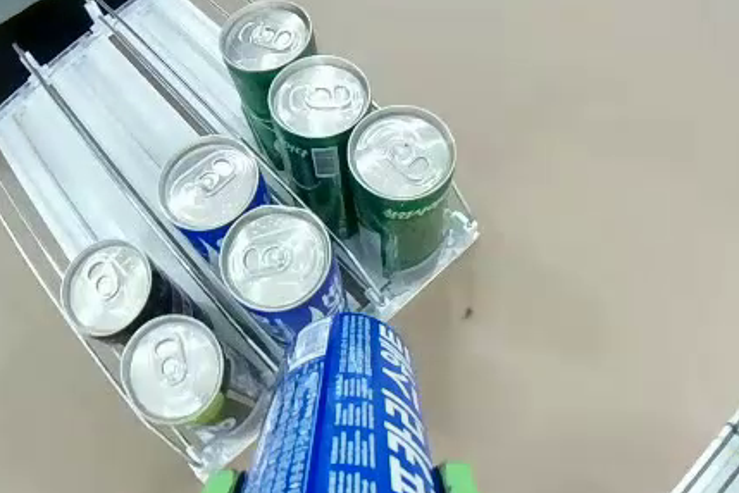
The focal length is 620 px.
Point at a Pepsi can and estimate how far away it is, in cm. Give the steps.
Position in the image: (211, 181)
Edges: (177, 226), (251, 152)
Size in the image = √((251 − 177)² + (226 − 152)²) = 105 px
True size ≈ 5.1 cm
Distance = focal length × true size ÷ size in the image = 620 × 5.1 ÷ 105 = 30.1 cm
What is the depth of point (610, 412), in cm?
38.3
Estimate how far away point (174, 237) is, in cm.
43.5
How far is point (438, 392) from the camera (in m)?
0.397
